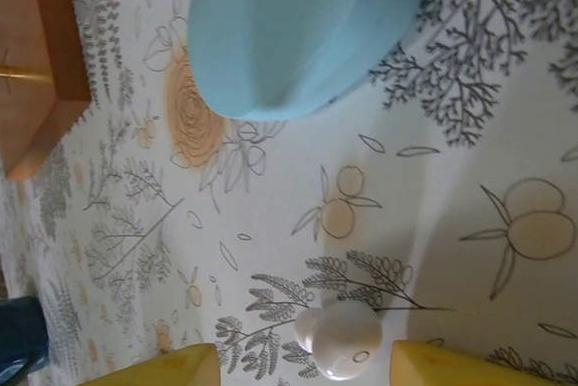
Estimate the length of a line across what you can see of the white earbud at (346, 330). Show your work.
Physical span ≈ 1.9 cm
Edges: (312, 357), (374, 310)
Apparent span = √((374 - 312)² + (357 - 310)²) = 78 px
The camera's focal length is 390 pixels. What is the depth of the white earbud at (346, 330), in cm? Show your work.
Distance from the camera = focal length · physical span / apparent span = 390 · 1.9 / 78 = 9.5 cm
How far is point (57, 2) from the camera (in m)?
0.215
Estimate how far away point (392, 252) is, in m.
0.093
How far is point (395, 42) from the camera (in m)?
0.080
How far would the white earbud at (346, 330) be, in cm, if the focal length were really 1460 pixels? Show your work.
Distance from the camera = focal length · physical span / apparent span = 1460 · 1.9 / 78 = 35.6 cm
